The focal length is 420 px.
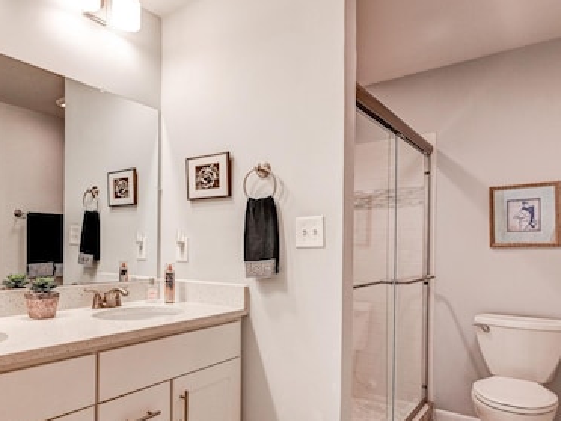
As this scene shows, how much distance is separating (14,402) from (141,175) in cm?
136

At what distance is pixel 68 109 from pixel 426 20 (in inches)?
75.1

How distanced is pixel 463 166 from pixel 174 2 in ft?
6.71

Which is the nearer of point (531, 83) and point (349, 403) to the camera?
point (349, 403)

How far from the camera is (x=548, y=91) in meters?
2.78

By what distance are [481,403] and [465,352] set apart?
74 centimetres

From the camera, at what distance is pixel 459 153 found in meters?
2.99

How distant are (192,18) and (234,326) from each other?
156 centimetres

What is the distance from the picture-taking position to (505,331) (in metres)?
2.56

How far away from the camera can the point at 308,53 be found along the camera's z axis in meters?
1.83

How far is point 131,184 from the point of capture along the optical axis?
2.13 meters

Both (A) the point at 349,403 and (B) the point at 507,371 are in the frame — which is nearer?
(A) the point at 349,403

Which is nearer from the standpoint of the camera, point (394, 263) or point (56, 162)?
point (56, 162)

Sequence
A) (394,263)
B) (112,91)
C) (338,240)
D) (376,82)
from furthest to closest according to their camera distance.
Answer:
(376,82), (394,263), (112,91), (338,240)

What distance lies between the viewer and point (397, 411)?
2.47 m

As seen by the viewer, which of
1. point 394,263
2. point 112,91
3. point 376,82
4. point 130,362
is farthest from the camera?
point 376,82

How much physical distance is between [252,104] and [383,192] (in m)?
0.94

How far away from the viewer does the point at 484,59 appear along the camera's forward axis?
2.96m

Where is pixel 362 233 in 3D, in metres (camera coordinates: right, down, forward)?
(0.39, 0.12, 2.18)

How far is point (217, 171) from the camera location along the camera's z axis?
78.8 inches

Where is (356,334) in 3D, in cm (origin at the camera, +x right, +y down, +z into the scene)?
(35, 60, 204)

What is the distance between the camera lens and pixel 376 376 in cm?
230

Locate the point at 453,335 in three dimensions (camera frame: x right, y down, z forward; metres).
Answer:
(1.12, 0.84, 2.92)
